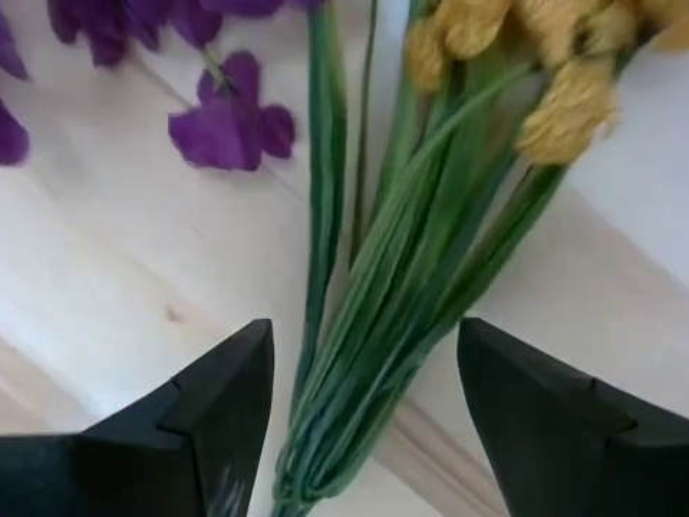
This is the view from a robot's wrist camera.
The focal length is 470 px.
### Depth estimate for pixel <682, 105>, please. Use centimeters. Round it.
Close to 11 cm.

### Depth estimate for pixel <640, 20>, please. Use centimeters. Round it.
Close to 9 cm.

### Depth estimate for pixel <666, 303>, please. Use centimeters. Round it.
Close to 12 cm.

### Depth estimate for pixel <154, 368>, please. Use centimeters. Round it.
Close to 14 cm.

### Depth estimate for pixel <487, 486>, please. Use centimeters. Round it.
Close to 13 cm.

